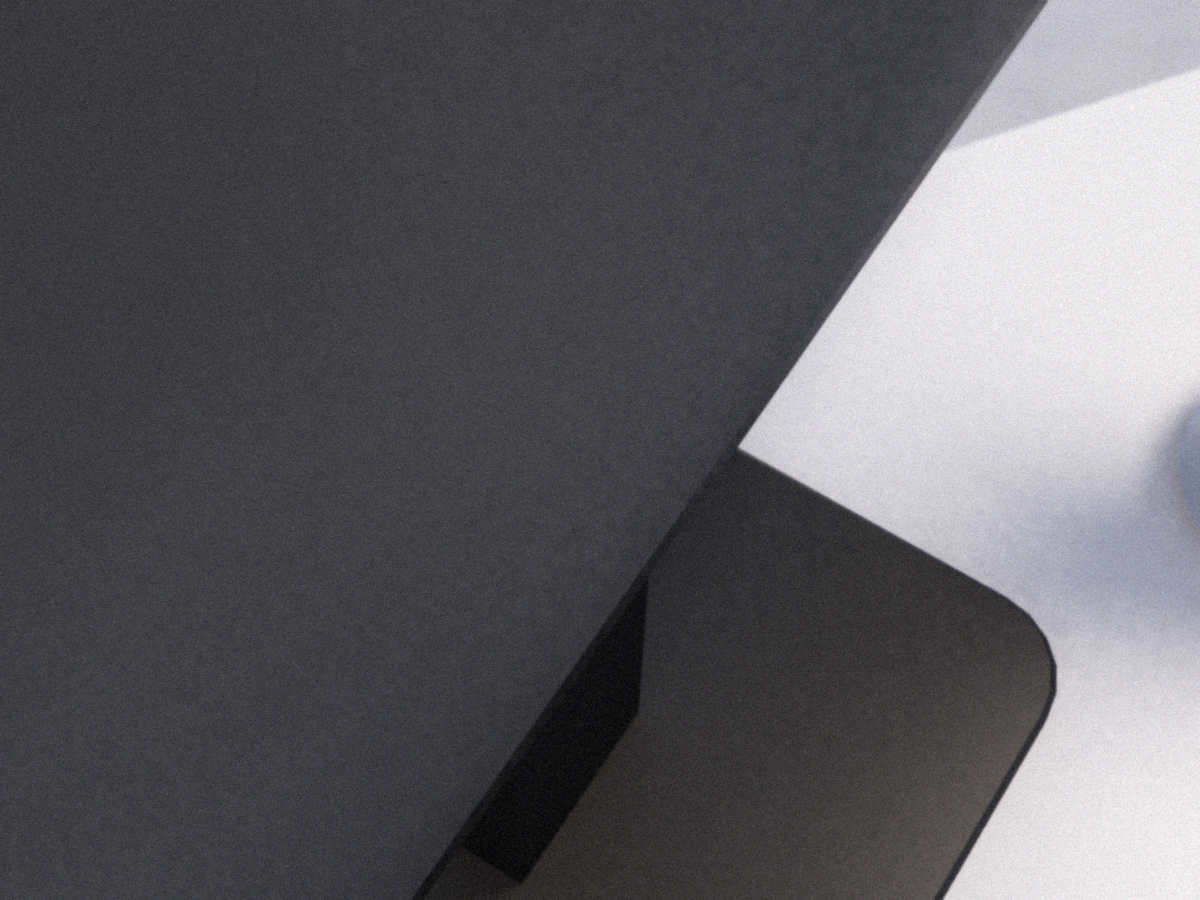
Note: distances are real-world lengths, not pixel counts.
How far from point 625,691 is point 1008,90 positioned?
1.260m

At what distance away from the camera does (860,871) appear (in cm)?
55.0

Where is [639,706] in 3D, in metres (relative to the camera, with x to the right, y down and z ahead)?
(0.010, 0.067, 0.571)

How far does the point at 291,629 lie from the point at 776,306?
175 millimetres

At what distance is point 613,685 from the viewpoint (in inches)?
20.62

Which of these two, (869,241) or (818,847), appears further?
(818,847)

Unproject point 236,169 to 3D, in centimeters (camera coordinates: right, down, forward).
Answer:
(-3.3, -2.6, 20.0)

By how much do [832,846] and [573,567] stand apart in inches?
7.66

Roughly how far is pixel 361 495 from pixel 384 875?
126 millimetres

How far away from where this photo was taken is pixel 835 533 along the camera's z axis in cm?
59.5

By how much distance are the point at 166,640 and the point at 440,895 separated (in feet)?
1.043

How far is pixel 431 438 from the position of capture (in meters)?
0.286

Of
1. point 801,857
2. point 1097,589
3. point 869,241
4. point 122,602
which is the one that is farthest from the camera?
point 1097,589

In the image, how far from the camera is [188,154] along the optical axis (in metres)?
0.191

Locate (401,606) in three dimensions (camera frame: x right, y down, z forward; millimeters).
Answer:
(-28, 22, 311)

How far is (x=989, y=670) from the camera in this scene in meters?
0.577

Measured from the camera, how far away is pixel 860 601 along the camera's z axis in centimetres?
58.6

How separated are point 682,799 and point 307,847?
0.240 metres

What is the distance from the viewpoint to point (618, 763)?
1.848ft

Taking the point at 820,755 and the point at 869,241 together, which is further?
the point at 820,755

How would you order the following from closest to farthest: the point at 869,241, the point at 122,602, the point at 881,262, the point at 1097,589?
the point at 122,602, the point at 869,241, the point at 1097,589, the point at 881,262

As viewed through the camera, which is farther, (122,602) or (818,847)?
(818,847)

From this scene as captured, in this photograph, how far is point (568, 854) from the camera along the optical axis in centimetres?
55.2
